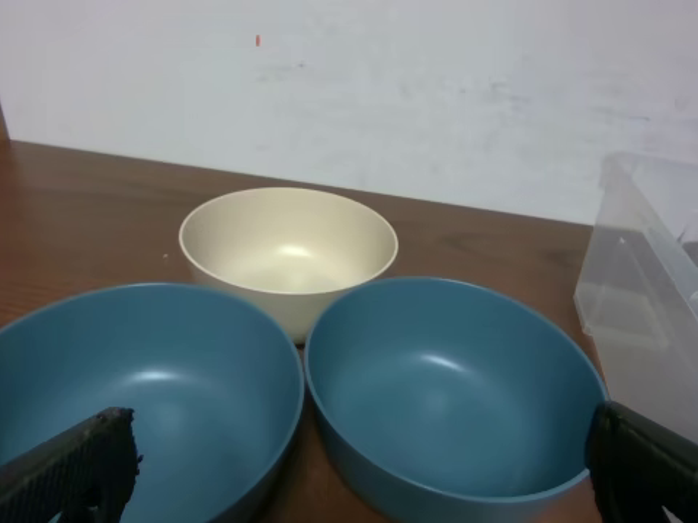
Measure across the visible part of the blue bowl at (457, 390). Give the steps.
True size ~ 16.3 cm
Edge pixels: (314, 399), (604, 399)
Size in pixels = 604 - 314 = 290 px
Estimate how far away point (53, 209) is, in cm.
49.2
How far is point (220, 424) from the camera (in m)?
0.287
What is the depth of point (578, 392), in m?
0.271
